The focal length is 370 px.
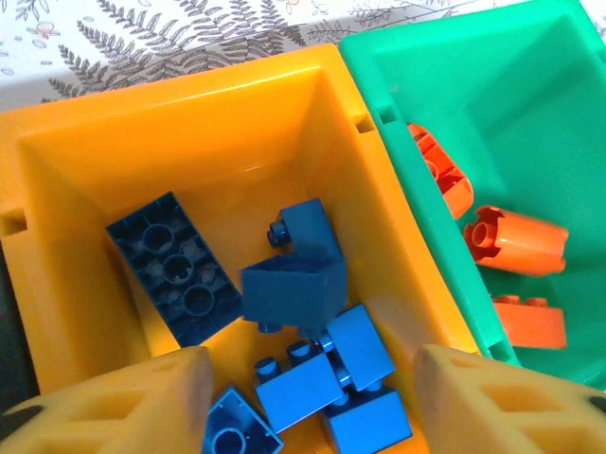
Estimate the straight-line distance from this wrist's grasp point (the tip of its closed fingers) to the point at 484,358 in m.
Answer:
0.040

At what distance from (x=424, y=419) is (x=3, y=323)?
0.110 meters

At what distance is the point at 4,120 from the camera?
4.22 inches

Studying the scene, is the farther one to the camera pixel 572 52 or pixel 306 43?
pixel 306 43

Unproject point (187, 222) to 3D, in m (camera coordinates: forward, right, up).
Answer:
(0.163, -0.052, 0.002)

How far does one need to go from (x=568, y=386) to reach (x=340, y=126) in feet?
0.334

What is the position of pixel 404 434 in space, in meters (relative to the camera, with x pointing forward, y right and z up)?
(0.149, 0.040, -0.084)

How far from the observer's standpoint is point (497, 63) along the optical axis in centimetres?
18.4

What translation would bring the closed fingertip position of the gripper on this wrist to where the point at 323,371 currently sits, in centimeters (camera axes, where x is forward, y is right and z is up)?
(5.6, 0.5, -2.4)

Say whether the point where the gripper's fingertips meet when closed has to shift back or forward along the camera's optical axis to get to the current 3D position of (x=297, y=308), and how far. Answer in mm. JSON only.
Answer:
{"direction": "forward", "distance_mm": 36}

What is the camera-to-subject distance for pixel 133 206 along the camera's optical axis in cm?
17.7

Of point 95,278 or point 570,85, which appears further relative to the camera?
point 570,85

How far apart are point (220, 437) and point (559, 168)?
8.14 inches

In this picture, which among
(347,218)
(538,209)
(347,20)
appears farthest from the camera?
(347,20)

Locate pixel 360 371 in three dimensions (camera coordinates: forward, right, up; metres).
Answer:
(0.152, 0.022, -0.059)

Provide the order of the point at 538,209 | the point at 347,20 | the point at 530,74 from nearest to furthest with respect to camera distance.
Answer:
the point at 530,74 < the point at 538,209 < the point at 347,20

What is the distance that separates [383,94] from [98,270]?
0.124m

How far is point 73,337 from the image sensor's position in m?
0.100

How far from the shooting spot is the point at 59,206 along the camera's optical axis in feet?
0.396

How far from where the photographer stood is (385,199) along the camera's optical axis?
12.6 centimetres

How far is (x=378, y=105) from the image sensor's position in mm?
133

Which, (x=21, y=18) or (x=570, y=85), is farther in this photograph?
(x=21, y=18)

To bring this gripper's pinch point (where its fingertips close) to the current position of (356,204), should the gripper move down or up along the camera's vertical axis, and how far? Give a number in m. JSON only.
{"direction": "up", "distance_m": 0.043}

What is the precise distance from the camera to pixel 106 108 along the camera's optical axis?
0.114 m

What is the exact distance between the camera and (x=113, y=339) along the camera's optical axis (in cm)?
12.8

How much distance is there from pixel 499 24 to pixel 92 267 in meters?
0.189

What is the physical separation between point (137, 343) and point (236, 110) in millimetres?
104
